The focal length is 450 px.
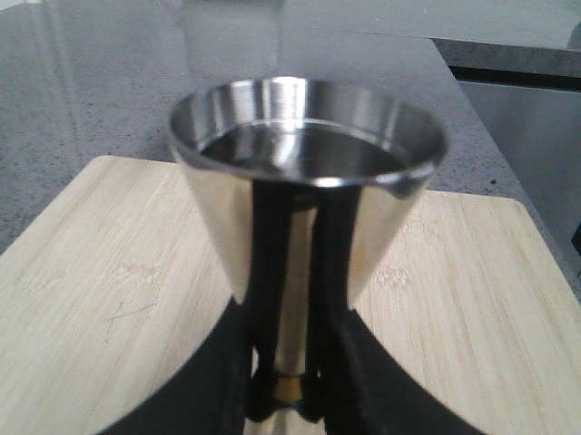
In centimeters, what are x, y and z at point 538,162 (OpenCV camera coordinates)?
(45.2, -6.7, 82.4)

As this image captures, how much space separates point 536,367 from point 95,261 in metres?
0.202

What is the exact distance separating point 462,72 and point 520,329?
0.626 m

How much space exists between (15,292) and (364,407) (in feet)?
0.610

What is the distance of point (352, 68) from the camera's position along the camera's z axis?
55.6 centimetres

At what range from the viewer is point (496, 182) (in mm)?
345

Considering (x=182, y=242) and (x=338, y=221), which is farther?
(x=182, y=242)

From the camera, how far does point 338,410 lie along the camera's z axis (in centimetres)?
6.7

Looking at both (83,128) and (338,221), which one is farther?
(83,128)

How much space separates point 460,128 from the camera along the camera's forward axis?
424 millimetres

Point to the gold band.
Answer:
[289,391]

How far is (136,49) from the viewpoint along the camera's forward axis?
546mm

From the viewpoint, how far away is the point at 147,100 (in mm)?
424

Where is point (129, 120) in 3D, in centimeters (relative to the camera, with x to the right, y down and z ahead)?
(-13.8, -6.8, 38.5)

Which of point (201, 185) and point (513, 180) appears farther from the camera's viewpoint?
point (513, 180)

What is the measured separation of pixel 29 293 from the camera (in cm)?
19.8

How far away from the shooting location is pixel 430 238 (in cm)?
25.2

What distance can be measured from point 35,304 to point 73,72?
344 mm
